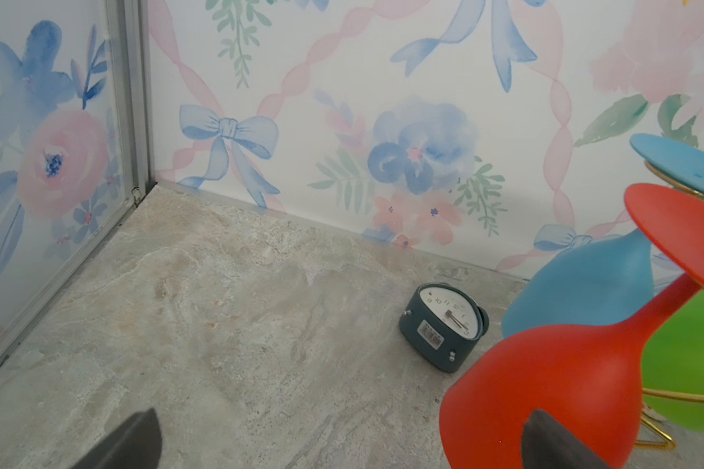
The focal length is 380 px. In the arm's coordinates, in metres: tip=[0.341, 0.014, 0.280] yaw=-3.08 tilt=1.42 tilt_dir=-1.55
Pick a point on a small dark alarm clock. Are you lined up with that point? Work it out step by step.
Small dark alarm clock: at (444, 322)
Spot straight below the gripper: below the image
Gap right in the image ~ 0.175 m
Gap up in the image ~ 0.230 m
Image right, in the arm's axes = (cos(yaw), sin(yaw)) = (cos(-3.08), sin(-3.08)) = (-0.998, -0.062)
Image up, in the arm's axes = (-sin(yaw), cos(yaw)) = (0.062, -0.998)
Move = gap right * image right + gap up * image up = 0.175 * (-0.998, -0.062) + 0.230 * (0.062, -0.998) = (-0.160, -0.240) m
Target = tip + move = (0.341, 0.014) + (-0.160, -0.240) = (0.181, -0.226) m
Length of the move = sqrt((-0.160)**2 + (-0.240)**2) = 0.288 m
Lined up (within 0.02 m)? 0.288 >= 0.02, so no
